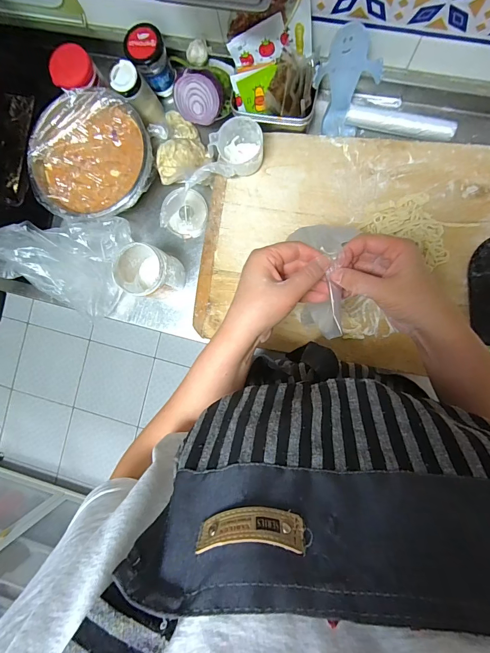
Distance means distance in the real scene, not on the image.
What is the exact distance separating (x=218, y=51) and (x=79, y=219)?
374 millimetres

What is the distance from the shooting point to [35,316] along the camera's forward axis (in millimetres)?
1514

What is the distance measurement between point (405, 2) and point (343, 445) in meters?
0.555

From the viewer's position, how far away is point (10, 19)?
1.901 ft

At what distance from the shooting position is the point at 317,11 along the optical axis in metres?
0.475

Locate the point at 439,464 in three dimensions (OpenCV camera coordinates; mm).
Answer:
(118, 84, 207)

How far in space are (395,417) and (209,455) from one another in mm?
135

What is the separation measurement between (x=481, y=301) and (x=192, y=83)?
564mm

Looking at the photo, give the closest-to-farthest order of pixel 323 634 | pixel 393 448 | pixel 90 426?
pixel 323 634, pixel 393 448, pixel 90 426

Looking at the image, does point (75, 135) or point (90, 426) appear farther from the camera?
point (90, 426)

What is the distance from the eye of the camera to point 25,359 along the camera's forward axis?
1.549 m

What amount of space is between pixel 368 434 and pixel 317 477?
0.177ft

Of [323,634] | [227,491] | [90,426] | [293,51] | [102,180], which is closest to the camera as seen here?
[323,634]

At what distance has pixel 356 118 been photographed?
558mm

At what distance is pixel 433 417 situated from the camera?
24.0 centimetres

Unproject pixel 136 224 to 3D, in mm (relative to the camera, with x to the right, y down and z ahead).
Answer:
(-205, -193, 644)

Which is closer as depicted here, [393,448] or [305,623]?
[305,623]

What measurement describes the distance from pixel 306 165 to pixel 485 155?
0.908 ft

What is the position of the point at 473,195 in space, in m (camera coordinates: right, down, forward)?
(0.360, -0.207, 0.537)

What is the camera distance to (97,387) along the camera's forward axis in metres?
1.509

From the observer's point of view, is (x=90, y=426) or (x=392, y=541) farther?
(x=90, y=426)

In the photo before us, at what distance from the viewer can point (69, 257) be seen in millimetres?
543

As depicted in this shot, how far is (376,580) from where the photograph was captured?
15.7 centimetres
